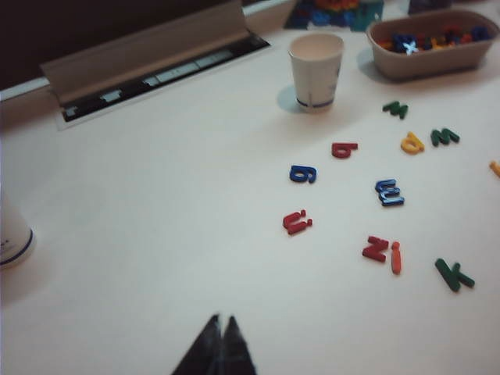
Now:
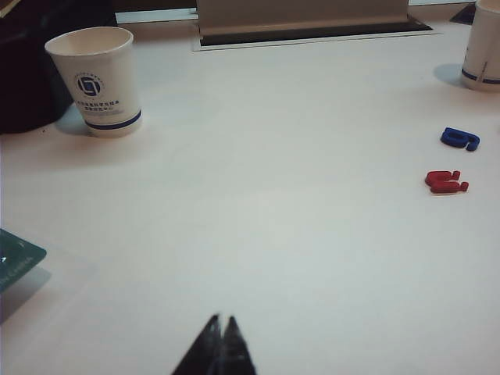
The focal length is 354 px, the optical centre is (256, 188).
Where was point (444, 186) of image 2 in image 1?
[295, 228]
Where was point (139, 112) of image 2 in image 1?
[30, 235]
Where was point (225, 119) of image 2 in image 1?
[113, 210]
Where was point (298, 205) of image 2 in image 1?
[194, 284]
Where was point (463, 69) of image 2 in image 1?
[297, 98]
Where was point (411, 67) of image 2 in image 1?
[258, 99]
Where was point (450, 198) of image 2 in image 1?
[302, 235]
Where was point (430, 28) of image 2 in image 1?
[268, 43]
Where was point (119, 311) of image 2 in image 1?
out of view
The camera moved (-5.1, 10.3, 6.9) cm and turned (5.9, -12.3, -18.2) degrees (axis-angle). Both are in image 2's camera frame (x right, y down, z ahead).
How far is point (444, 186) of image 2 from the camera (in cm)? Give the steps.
Match in image 1: (295, 228)
Lens distortion: small
Without the rotation = (295, 228) rotated by (-5.9, 12.3, 18.2) degrees = (354, 291)
Disparity in y = 291 − 186 = 105 px
Pixels from centre = 291 − 188 = 103 px
Depth = (focal length × move down − pixels from centre × move ahead) / disparity = (354 × 10.3 − 103 × 6.9) / 105 = (3646.2 − 710.7) / 105 = 2935.5 / 105 = 28.0 cm
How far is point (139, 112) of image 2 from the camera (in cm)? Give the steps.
Match in image 1: (30, 235)
Lens distortion: small
Without the rotation = (30, 235) rotated by (-5.9, 12.3, 18.2) degrees = (115, 210)
Disparity in y = 210 − 112 = 98 px
Pixels from centre = 210 − 188 = 22 px
Depth = (focal length × move down − pixels from centre × move ahead) / disparity = (354 × 10.3 − 22 × 6.9) / 98 = (3646.2 − 151.8) / 98 = 3494.4 / 98 = 35.7 cm
